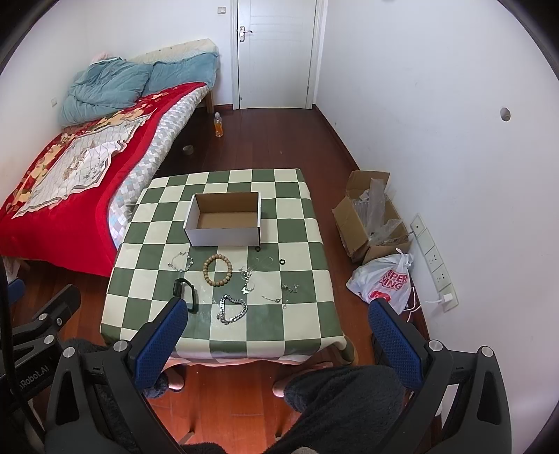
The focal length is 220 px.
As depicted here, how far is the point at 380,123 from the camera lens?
1.035 meters

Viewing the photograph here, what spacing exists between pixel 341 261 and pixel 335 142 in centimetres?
125.0

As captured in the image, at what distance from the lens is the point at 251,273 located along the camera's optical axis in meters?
0.492

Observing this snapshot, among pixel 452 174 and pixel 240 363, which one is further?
pixel 452 174

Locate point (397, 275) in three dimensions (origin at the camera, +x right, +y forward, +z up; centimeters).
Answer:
(46.9, 74.0, -14.8)

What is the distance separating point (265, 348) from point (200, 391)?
53.2 cm

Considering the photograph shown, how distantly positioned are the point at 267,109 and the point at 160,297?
2469mm

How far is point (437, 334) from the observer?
2.176 feet

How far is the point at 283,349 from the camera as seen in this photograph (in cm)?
39.6

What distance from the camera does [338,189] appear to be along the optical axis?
1.396 metres

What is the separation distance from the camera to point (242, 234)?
50.0 cm

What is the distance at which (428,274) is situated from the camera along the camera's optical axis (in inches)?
30.22

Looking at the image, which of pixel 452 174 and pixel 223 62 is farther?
pixel 223 62

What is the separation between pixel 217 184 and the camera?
677 mm

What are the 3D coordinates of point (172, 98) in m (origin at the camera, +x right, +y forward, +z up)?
(-0.787, 1.216, 1.037)

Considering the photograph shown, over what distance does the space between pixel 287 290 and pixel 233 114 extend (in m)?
2.284

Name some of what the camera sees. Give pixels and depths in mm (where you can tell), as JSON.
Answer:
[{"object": "wooden bead bracelet", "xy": [217, 265]}, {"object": "open white cardboard box", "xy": [224, 236], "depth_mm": 504}, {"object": "green-and-cream checked table", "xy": [300, 314], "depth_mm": 438}, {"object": "brown carton", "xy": [370, 217], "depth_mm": 1049}, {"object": "black band", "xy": [185, 292]}, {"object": "thick silver chain", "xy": [231, 310]}]

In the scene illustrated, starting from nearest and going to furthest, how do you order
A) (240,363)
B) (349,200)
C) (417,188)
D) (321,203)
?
(240,363) < (417,188) < (349,200) < (321,203)
